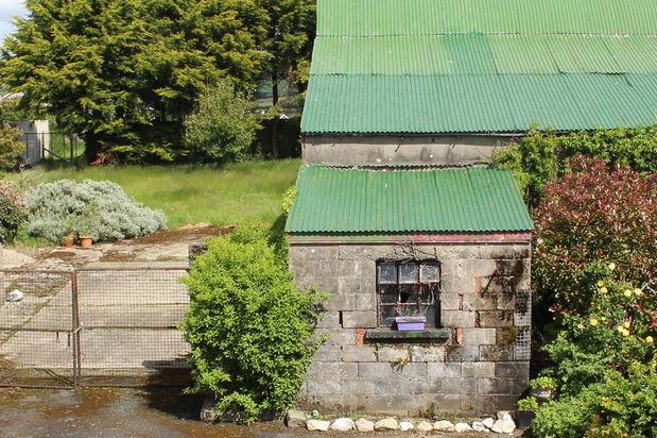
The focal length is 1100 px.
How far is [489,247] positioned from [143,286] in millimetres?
12491

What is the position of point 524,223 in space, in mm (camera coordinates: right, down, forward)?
(2924, 80, 16408)

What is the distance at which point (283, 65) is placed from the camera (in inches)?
1857

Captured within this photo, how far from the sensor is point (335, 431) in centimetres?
1609

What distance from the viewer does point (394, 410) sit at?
16369 mm

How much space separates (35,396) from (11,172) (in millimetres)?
28689

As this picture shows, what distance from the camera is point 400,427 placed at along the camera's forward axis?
16103 mm

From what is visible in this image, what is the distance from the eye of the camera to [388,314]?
16.4 m

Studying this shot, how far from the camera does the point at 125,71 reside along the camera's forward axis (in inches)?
1804

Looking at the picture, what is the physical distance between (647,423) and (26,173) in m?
34.3

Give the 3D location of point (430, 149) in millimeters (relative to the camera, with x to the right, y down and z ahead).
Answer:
(1725, -1166, 18748)

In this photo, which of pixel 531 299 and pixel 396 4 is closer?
pixel 531 299

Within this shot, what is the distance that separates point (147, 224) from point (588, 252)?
66.2ft

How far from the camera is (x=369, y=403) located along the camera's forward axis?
16374 millimetres

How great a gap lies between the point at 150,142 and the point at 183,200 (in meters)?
7.97

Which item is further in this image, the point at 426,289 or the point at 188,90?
the point at 188,90

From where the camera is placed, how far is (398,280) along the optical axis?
53.6 ft

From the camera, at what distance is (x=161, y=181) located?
42.1 meters

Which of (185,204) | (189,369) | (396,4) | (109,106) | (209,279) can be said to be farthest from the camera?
(109,106)

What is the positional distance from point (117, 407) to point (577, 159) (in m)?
8.56

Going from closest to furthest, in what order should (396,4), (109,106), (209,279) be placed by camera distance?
1. (209,279)
2. (396,4)
3. (109,106)

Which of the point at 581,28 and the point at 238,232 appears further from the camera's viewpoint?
the point at 581,28

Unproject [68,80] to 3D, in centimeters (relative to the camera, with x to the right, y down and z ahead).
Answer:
(-1069, -566, 4545)
